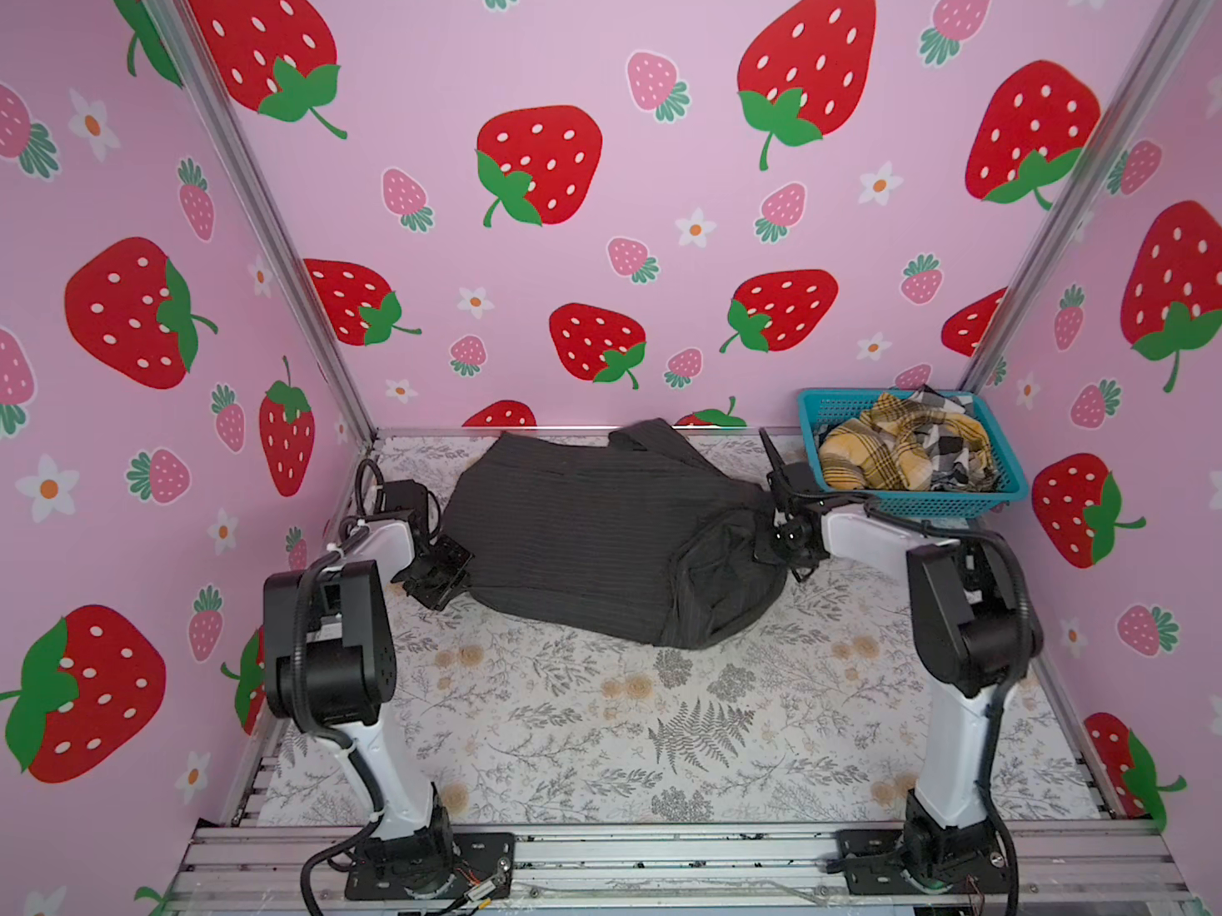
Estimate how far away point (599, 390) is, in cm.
119.4
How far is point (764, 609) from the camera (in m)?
0.951
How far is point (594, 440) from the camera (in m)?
1.226
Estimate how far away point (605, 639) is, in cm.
95.2
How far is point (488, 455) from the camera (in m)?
1.198
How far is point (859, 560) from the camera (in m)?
0.705
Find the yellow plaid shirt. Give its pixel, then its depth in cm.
(885, 448), 107.1 cm
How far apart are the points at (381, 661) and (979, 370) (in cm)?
111.9
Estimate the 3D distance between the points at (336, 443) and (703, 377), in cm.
72.2
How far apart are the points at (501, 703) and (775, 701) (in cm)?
40.1
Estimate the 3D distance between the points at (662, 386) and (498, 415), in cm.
34.1
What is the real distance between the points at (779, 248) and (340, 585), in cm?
81.6
